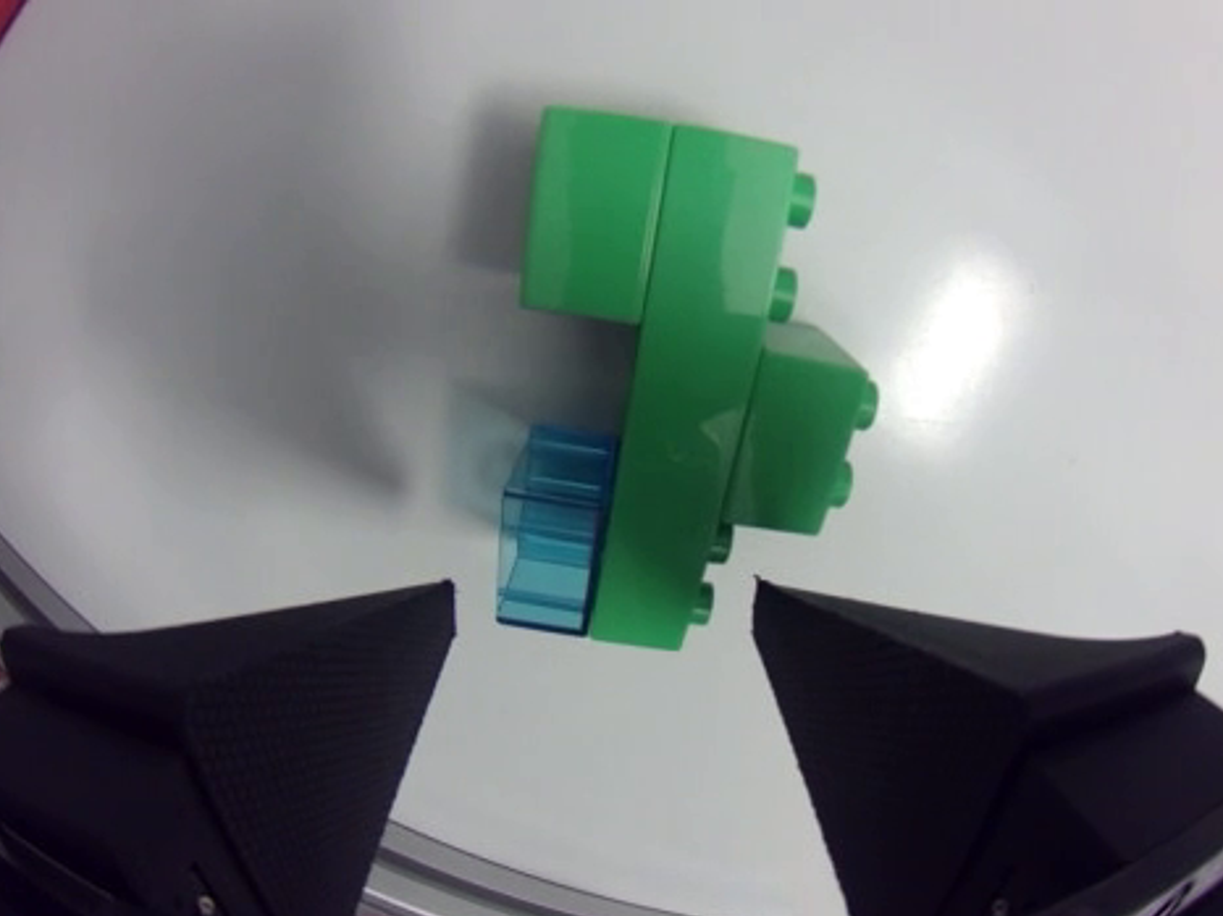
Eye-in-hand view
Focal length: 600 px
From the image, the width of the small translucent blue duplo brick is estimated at 1.8cm.
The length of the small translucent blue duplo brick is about 3.8cm.
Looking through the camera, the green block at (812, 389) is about 9.0cm away.
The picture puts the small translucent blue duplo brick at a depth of 10.6cm.
